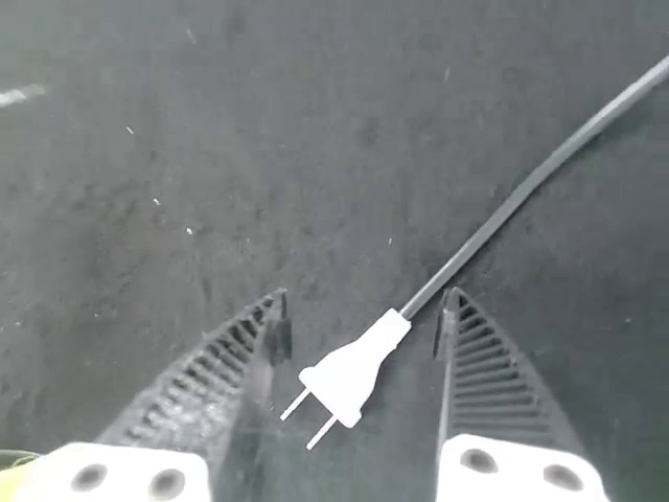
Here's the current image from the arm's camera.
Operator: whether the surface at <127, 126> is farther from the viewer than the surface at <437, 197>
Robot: yes
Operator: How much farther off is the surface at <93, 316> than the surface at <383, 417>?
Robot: ~0.042 m
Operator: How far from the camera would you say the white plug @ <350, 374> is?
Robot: ~0.161 m
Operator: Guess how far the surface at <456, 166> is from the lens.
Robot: ~0.171 m
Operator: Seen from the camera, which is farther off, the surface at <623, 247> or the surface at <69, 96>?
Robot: the surface at <69, 96>
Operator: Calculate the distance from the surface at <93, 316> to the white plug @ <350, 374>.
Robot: ~0.116 m
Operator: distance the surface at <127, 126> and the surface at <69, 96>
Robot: ~0.041 m
